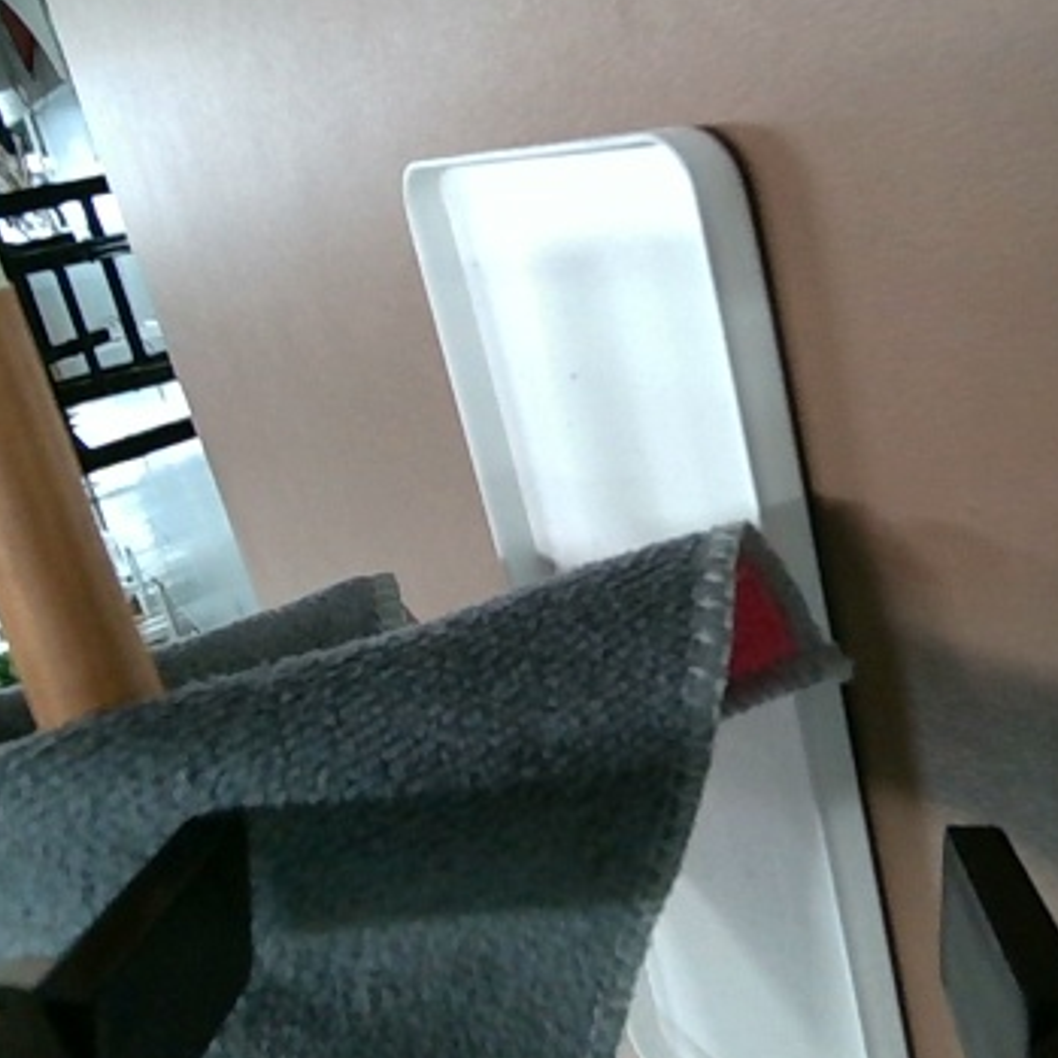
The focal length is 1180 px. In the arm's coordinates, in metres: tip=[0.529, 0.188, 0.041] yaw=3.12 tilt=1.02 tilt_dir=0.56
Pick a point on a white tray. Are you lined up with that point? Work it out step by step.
White tray: pixel (592, 274)
Where the gripper would land if lowered vertically: (599, 845)
Error right in the picture ≈ -0.063 m
Error up in the picture ≈ 0.051 m
Picture right, in the arm's axes = (cos(yaw), sin(yaw)) = (cos(3.12), sin(3.12)) = (-1.000, 0.022)
Picture up, in the arm's axes = (-sin(yaw), cos(yaw)) = (-0.022, -1.000)
Move = error right × picture right + error up × picture up = -0.063 × (-1.000, 0.022) + 0.051 × (-0.022, -1.000) = (0.062, -0.052) m
Target = tip + move = (0.529, 0.188) + (0.062, -0.052) = (0.591, 0.136) m
Length of the move = √(0.062² + (-0.052)²) = 0.081 m
Lined up (within 0.02 m)? 0.081 ≥ 0.02, so no
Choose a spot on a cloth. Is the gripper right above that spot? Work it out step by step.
Cloth: pixel (465, 789)
Where the gripper would land if lowered vertically: (599, 845)
Error right in the picture ≈ 0.001 m
Error up in the picture ≈ 0.027 m
Picture right, in the arm's axes = (cos(yaw), sin(yaw)) = (cos(3.12), sin(3.12)) = (-1.000, 0.022)
Picture up, in the arm's axes = (-sin(yaw), cos(yaw)) = (-0.022, -1.000)
Move = error right × picture right + error up × picture up = 0.001 × (-1.000, 0.022) + 0.027 × (-0.022, -1.000) = (-0.002, -0.027) m
Target = tip + move = (0.529, 0.188) + (-0.002, -0.027) = (0.527, 0.161) m
Length of the move = √((-0.002)² + (-0.027)²) = 0.027 m
Lined up (within 0.02 m)? 0.027 ≥ 0.02, so no
